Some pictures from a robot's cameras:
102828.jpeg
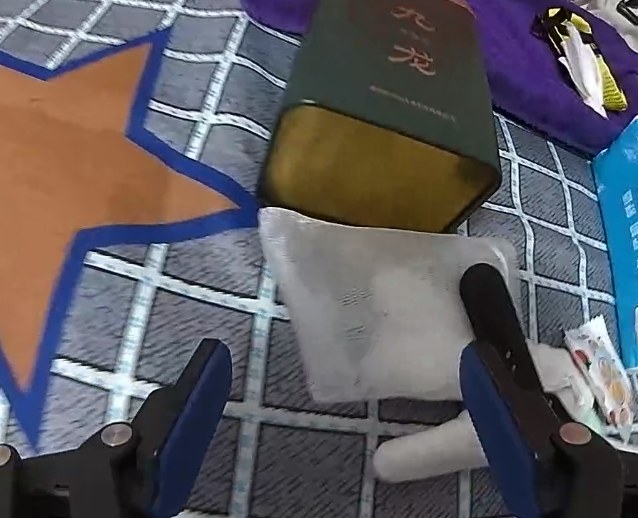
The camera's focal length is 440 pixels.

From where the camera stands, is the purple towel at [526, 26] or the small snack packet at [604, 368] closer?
The small snack packet.
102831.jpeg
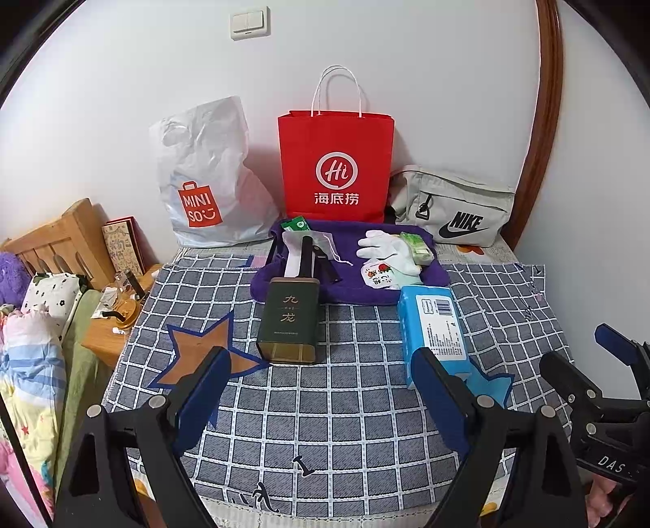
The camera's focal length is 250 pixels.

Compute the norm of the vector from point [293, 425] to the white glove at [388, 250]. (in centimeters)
34.5 cm.
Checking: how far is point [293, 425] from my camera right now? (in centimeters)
28.6 cm.
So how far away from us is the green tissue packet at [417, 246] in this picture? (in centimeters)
47.8 cm.
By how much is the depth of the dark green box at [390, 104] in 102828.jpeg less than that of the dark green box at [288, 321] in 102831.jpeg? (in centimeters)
20.1 cm.
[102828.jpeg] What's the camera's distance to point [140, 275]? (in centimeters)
14.7 cm.
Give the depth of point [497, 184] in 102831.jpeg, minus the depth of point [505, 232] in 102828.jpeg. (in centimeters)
28.6 cm.
